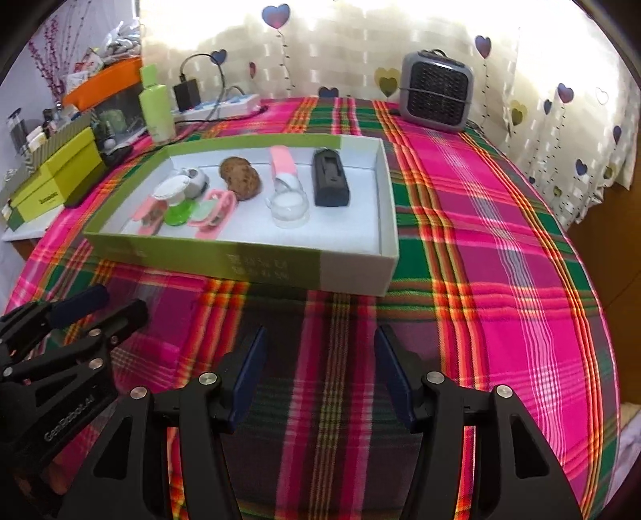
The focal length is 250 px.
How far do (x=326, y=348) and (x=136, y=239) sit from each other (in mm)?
137

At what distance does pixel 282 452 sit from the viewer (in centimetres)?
8.8

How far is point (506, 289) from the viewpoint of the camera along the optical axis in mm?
137

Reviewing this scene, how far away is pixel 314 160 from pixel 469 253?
0.480 feet

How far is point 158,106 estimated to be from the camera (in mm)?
268

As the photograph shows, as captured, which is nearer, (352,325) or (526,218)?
(352,325)

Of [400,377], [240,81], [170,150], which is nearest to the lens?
[400,377]

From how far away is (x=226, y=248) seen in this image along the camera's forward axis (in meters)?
0.12

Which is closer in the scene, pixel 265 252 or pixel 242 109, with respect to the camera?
pixel 265 252

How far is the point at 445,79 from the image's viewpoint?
249 millimetres

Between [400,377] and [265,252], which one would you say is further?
[265,252]

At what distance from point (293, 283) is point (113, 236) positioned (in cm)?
13.6

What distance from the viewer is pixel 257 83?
17.06 inches

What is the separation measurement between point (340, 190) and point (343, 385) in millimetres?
130

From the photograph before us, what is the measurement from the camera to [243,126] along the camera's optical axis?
324mm

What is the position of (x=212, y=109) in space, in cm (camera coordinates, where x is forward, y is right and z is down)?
(35.4, -19.6, -29.5)

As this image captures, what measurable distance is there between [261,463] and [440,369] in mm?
100

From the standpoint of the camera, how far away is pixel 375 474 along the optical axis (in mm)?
80

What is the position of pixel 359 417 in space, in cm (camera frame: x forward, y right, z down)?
(9.9, 1.9, 6.9)

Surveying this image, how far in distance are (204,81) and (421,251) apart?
2.101 ft

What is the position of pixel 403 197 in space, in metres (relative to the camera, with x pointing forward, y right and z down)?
(0.197, 0.073, -0.061)

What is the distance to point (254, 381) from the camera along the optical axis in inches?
3.52

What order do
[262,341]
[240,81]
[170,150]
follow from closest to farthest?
[262,341]
[170,150]
[240,81]
